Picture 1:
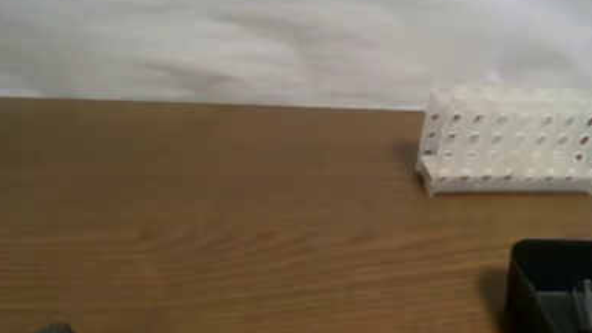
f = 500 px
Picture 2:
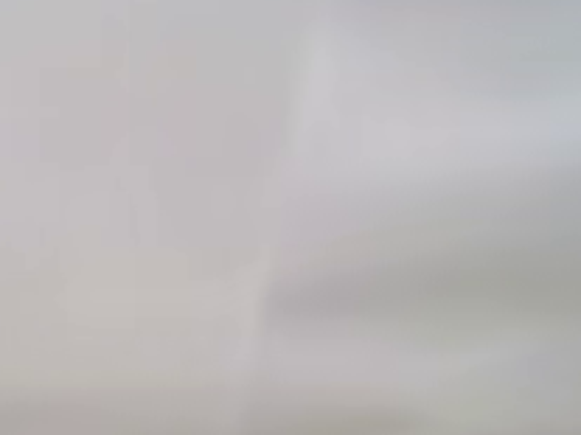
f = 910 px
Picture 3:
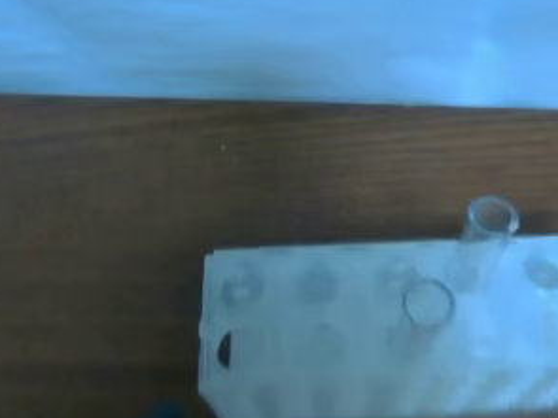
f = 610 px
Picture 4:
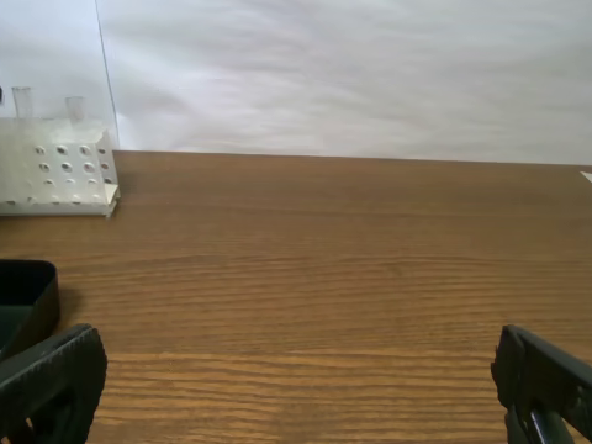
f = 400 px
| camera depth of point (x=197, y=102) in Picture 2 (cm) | 28.6 |
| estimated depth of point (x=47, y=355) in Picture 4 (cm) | 8.1 |
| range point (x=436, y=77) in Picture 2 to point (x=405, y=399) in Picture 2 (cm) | 18.0 |
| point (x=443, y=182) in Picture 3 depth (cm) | 36.3 |
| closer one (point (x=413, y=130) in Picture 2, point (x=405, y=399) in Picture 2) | point (x=413, y=130) in Picture 2 |
